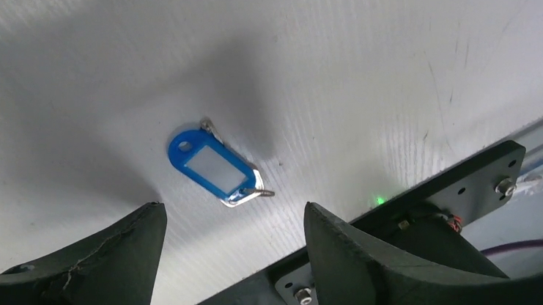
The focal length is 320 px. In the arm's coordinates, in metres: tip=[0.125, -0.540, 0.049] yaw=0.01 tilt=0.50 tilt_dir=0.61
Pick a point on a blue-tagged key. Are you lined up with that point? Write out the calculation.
Blue-tagged key: pixel (215, 168)
Where the gripper would land: (224, 193)
Offset right in the picture ≈ -0.004 m
Offset up in the picture ≈ 0.017 m
Picture right, in the arm's axes = (cos(yaw), sin(yaw)) = (cos(0.01), sin(0.01)) = (1.000, 0.010)
Picture up, in the arm's axes = (-sin(yaw), cos(yaw)) = (-0.010, 1.000)
Move = offset right × picture right + offset up × picture up = -0.004 × (1.000, 0.010) + 0.017 × (-0.010, 1.000) = (-0.004, 0.017) m
Goal = tip + move = (0.125, -0.540) + (-0.004, 0.017) = (0.121, -0.523) m
Length of the move = √((-0.004)² + 0.017²) = 0.017 m
Lined up (within 0.02 m)? 0.017 < 0.02, so yes
